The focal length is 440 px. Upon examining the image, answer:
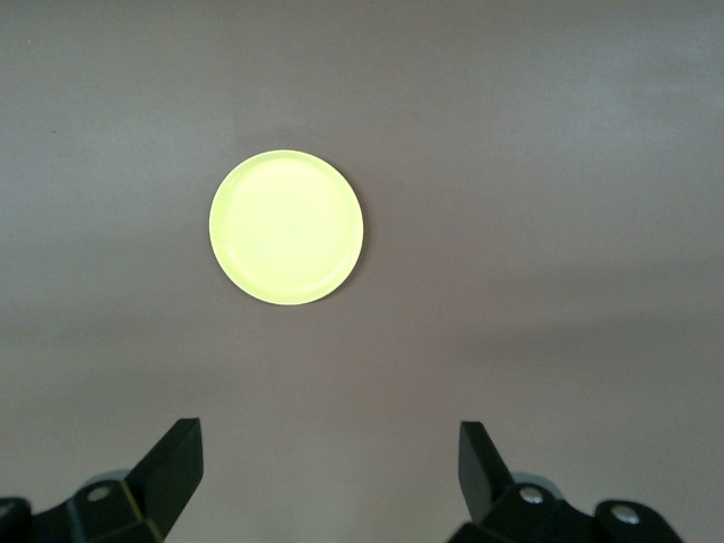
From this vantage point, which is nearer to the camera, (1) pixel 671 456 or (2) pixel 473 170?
(2) pixel 473 170

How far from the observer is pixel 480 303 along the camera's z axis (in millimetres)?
545

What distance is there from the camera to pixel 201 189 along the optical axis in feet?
1.74

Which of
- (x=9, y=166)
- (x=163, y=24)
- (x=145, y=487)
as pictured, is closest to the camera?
(x=145, y=487)

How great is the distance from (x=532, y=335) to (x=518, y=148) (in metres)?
0.23

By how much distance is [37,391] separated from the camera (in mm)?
586

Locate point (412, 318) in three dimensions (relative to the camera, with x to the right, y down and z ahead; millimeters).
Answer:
(60, 57, 551)

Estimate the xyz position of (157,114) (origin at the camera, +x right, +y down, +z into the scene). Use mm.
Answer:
(-246, -189, 517)

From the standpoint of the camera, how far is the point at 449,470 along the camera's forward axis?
23.16 inches

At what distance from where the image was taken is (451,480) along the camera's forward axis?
1.939ft

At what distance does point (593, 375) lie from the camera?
0.56 metres

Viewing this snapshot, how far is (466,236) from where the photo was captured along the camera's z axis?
53.1 cm

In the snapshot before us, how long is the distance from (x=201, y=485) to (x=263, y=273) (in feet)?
1.05

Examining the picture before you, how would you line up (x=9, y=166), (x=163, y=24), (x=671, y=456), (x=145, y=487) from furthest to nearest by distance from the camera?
(x=671, y=456) → (x=9, y=166) → (x=163, y=24) → (x=145, y=487)

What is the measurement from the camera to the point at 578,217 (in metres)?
0.52

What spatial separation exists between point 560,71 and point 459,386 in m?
0.40

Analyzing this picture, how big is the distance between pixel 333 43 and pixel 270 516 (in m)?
0.62

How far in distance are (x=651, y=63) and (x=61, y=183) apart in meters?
0.71

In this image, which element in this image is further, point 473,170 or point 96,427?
point 96,427

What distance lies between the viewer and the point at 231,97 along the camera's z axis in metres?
0.51

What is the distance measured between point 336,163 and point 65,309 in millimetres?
400

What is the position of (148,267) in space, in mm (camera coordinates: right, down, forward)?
(-273, -7, 550)

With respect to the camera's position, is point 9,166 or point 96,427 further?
point 96,427
